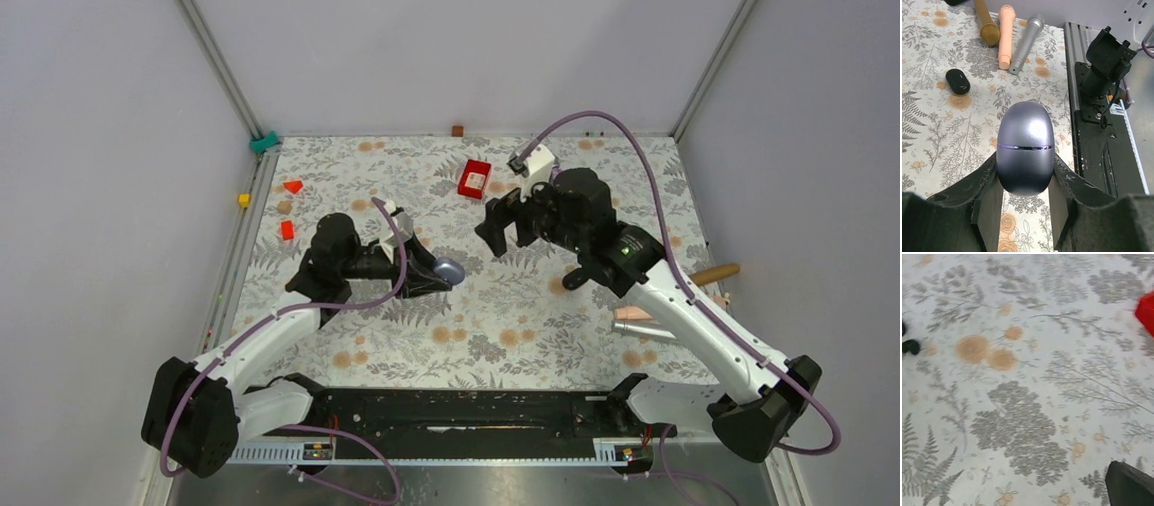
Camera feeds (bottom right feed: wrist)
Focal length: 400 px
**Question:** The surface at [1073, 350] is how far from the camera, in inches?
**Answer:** 19.6

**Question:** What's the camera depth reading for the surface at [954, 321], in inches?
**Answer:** 20.5

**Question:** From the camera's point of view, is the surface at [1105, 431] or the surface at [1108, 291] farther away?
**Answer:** surface at [1108, 291]

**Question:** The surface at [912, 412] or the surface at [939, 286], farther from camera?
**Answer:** surface at [939, 286]

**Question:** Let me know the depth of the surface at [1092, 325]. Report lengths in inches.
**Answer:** 20.1

